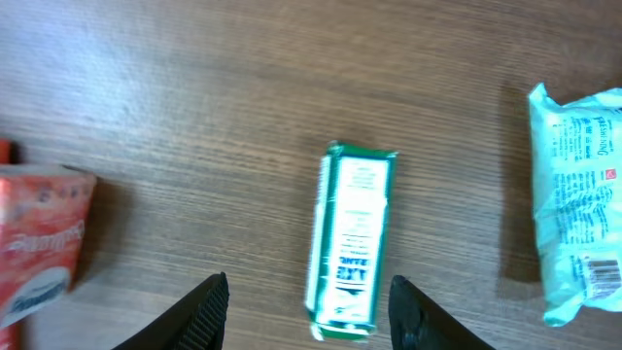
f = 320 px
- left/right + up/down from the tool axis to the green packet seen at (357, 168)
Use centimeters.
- Right 2.4 centimeters, up 0.9 centimeters
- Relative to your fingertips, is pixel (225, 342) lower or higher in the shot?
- Lower
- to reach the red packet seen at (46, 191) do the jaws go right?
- No
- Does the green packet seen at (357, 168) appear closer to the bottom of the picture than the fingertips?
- No
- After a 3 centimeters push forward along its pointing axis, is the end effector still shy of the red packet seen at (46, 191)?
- Yes
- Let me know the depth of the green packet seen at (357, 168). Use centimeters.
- 15.4 centimeters
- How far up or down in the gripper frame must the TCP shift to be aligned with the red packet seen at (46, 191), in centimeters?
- Up 0.3 centimeters
